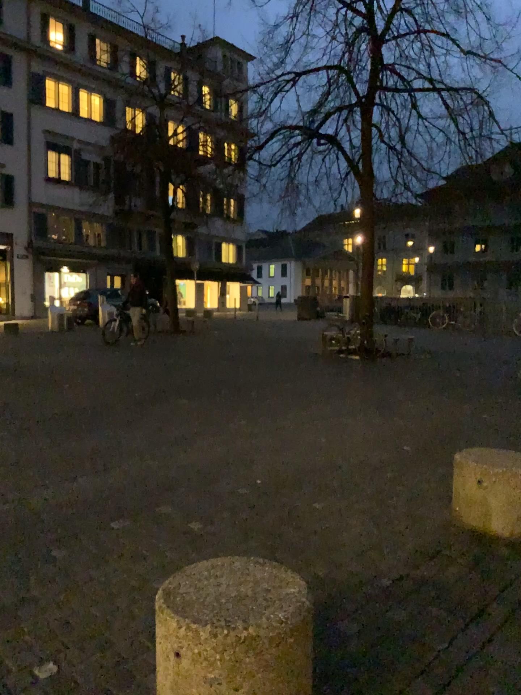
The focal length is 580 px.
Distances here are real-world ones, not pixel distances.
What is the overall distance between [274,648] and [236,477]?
8.75 feet

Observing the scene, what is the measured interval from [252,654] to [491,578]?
5.53 ft

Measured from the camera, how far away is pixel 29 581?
267cm

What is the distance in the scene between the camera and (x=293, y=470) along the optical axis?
14.9 feet

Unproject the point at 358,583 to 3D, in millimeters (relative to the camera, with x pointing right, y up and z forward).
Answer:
(472, -1164, 2760)

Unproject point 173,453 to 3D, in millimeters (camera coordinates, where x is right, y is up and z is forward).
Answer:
(-731, -967, 4926)

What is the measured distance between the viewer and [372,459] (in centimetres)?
486

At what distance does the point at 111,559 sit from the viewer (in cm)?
292

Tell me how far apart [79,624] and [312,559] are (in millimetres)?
1215

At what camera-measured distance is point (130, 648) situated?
2178 millimetres

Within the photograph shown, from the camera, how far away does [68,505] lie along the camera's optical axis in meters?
3.62

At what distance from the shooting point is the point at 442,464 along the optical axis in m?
4.73

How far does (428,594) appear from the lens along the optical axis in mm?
2666

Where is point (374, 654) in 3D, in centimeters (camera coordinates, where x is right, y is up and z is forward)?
(44, -120, 221)

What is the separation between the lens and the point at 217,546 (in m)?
3.11
